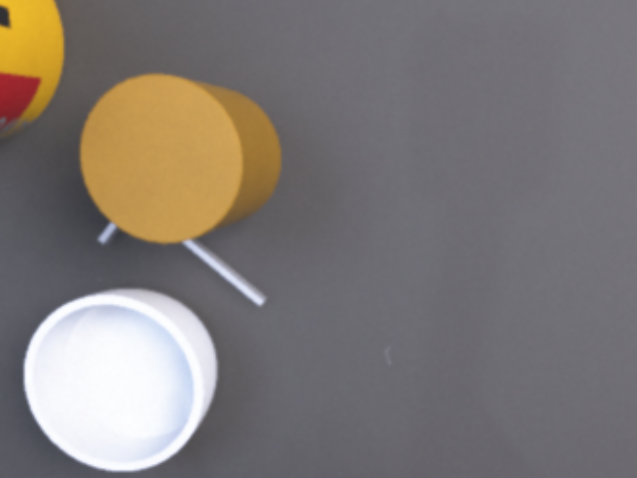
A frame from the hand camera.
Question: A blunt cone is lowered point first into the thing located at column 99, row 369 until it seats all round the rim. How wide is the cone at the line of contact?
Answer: 0.040 m

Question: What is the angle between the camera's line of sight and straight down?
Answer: 12°

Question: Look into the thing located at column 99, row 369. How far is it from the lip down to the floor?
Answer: 0.014 m

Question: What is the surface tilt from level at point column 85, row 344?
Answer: 0°

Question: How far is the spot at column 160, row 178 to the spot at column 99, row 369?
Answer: 0.068 m

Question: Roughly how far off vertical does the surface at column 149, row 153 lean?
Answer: 90°

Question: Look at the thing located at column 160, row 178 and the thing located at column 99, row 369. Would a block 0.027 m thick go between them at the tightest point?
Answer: No

